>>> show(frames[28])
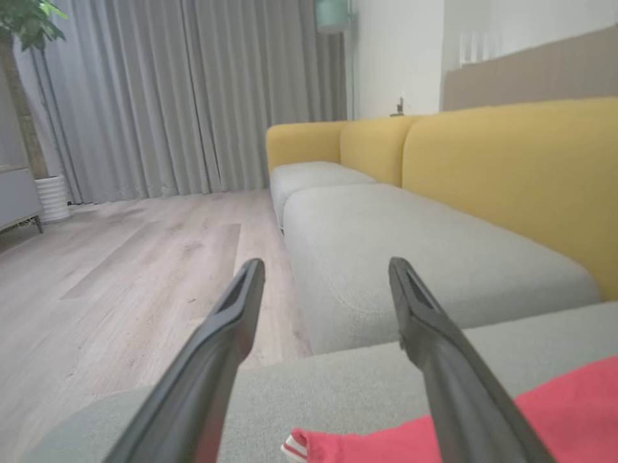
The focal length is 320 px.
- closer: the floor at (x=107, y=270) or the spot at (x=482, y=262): spot at (x=482, y=262)
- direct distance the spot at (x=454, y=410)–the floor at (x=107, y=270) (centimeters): 189.7
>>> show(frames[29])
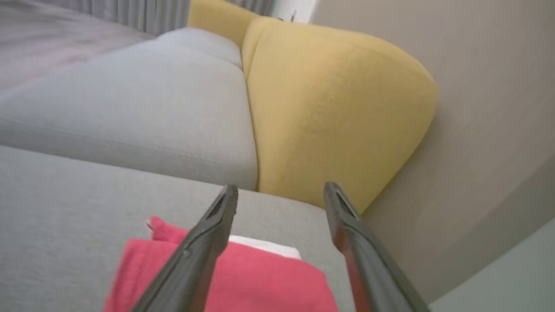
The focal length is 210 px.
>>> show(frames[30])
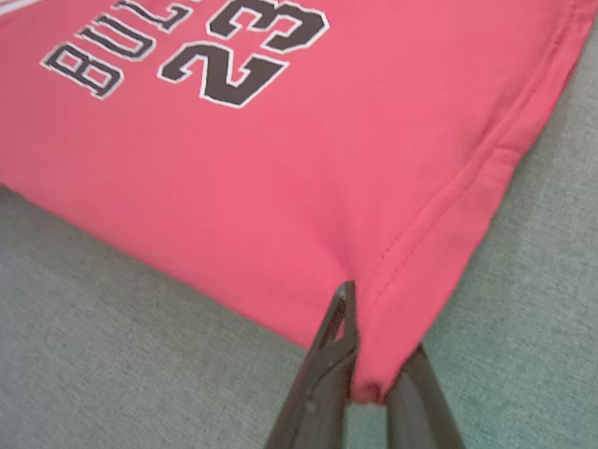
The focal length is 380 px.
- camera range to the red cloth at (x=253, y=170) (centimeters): 19.1
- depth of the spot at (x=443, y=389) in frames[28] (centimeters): 6.5
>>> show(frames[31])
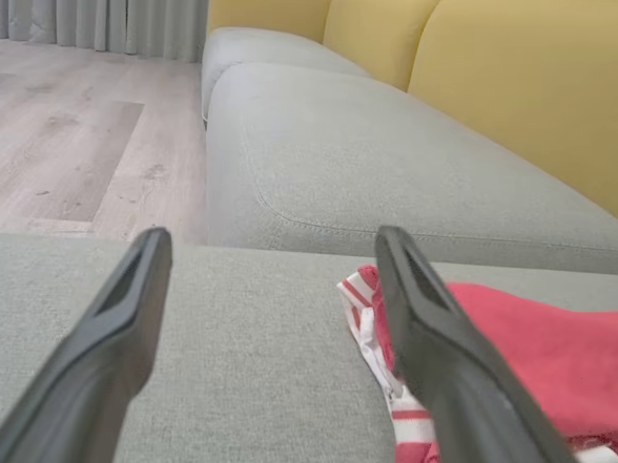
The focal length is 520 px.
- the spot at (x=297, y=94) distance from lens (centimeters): 106.3
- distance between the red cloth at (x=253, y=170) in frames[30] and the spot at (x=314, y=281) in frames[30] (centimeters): 7.1
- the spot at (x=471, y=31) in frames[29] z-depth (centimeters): 44.3
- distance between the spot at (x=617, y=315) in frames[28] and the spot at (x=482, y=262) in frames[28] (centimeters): 24.1
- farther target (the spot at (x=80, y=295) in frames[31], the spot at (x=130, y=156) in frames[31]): spot at (x=130, y=156) in frames[31]
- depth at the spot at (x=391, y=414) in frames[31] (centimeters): 23.7
